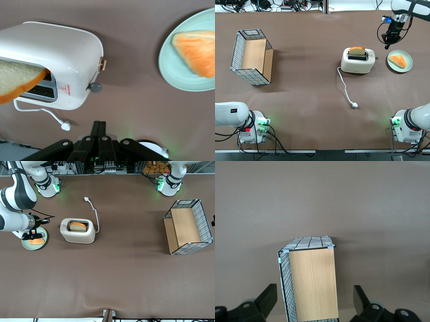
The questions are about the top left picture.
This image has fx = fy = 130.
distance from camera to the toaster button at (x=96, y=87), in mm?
242mm
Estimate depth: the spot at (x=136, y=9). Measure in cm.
28.2cm
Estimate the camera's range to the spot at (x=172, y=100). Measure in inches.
15.9in
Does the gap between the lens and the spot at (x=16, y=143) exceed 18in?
yep
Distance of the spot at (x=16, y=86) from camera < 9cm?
nope
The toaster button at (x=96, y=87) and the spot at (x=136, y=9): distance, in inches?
7.6in
